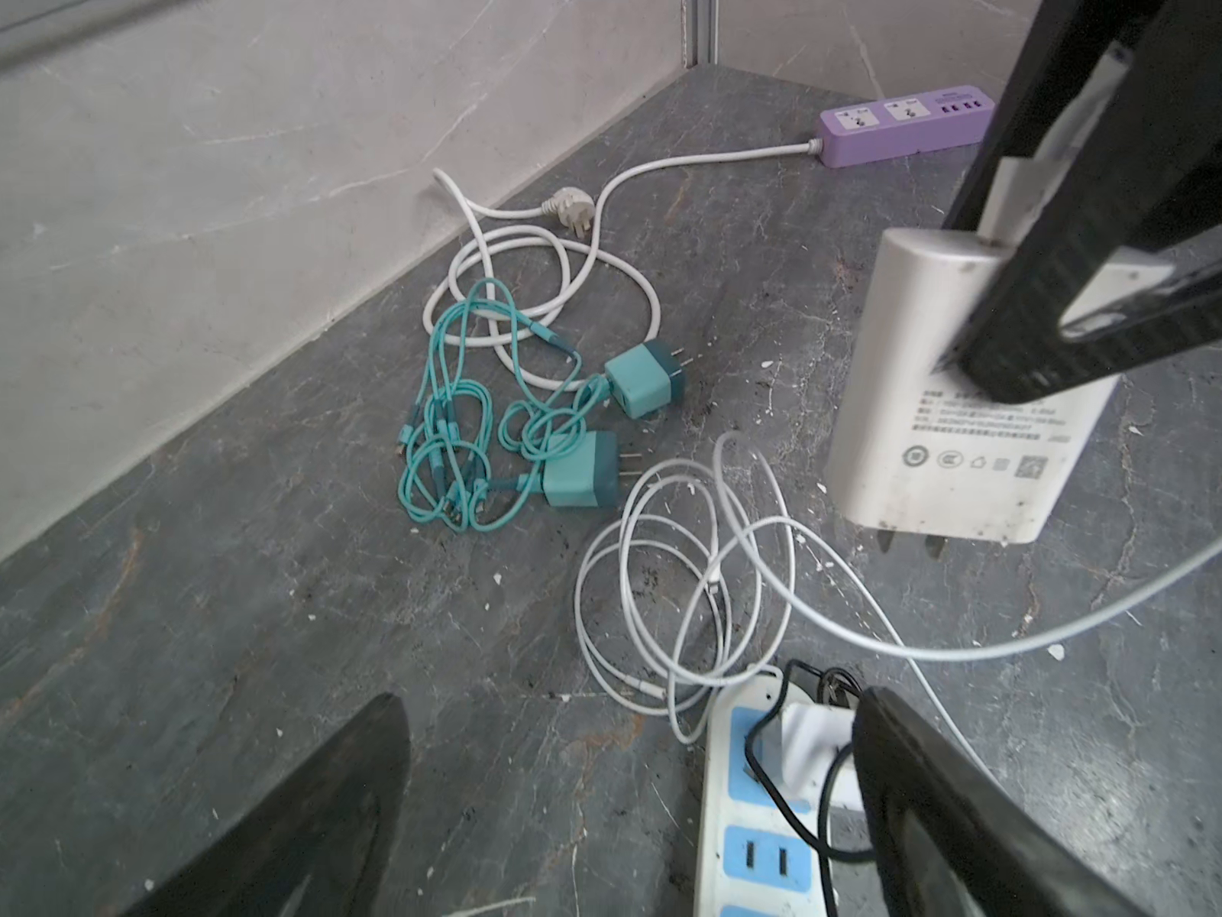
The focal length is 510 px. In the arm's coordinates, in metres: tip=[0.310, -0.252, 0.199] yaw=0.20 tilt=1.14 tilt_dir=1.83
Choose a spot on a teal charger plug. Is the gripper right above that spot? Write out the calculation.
Teal charger plug: at (644, 374)
Going straight down, the gripper lands at: (681, 814)
Gap right in the image ≈ -0.008 m
Gap up in the image ≈ 0.232 m
Image right, in the arm's axes = (cos(yaw), sin(yaw)) = (cos(0.20), sin(0.20)) = (0.980, 0.199)
Image up, in the arm's axes = (-sin(yaw), cos(yaw)) = (-0.199, 0.980)
Move = gap right * image right + gap up * image up = -0.008 * (0.980, 0.199) + 0.232 * (-0.199, 0.980) = (-0.054, 0.226) m
New position = tip + move = (0.310, -0.252) + (-0.054, 0.226) = (0.256, -0.026) m
Length of the move = sqrt((-0.054)^2 + 0.226^2) = 0.232 m
Lined up (within 0.02 m)? 0.232 >= 0.02, so no
